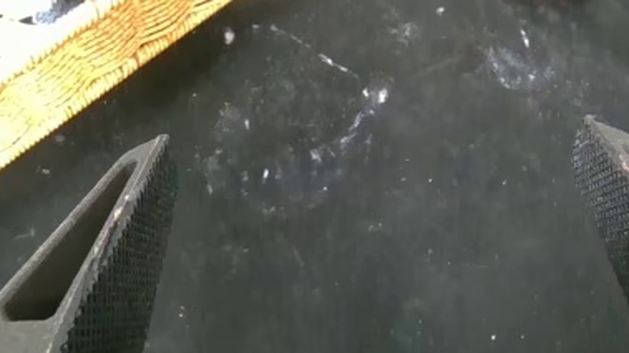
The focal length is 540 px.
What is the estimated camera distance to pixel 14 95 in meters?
0.225

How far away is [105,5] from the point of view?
0.223 meters

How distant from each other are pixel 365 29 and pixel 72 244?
0.833ft

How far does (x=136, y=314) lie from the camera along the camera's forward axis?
9.1 centimetres

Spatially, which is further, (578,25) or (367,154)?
(578,25)

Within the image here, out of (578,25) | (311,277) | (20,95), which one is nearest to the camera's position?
(20,95)

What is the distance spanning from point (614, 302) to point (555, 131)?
0.329 ft

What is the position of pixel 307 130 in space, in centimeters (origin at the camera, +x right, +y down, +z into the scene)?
(-0.3, -2.5, 29.0)

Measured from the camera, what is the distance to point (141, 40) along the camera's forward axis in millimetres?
268

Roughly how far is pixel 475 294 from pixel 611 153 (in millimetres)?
191

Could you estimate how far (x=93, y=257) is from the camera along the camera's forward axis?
80mm

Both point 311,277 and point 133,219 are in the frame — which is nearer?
point 133,219

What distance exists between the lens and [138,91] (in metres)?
0.283

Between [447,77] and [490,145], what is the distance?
0.153 ft

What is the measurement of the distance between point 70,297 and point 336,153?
0.222 m

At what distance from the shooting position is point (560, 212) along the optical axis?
0.975ft

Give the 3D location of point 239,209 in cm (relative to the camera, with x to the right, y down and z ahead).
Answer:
(-3.8, 1.7, 27.5)

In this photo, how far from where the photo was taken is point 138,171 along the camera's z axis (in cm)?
9.8

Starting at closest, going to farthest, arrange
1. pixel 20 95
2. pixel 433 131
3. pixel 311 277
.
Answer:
pixel 20 95
pixel 311 277
pixel 433 131

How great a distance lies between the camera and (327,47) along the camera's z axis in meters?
0.303

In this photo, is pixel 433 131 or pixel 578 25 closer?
pixel 433 131

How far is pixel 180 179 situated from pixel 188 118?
33 mm

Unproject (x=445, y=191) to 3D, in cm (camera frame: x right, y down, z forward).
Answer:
(7.2, 0.8, 29.2)
